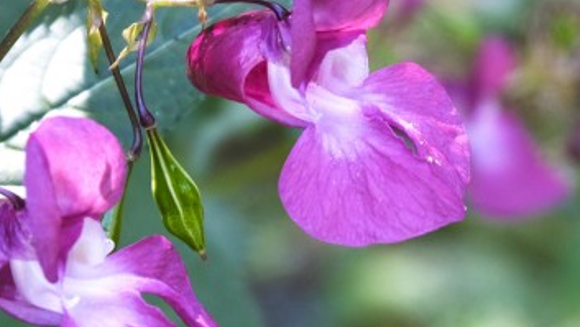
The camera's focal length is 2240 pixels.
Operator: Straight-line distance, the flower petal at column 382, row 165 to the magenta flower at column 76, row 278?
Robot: Around 3.8cm.
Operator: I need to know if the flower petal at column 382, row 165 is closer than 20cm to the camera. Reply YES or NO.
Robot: NO.
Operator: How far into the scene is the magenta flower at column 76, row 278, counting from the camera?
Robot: Looks like 25.0cm.
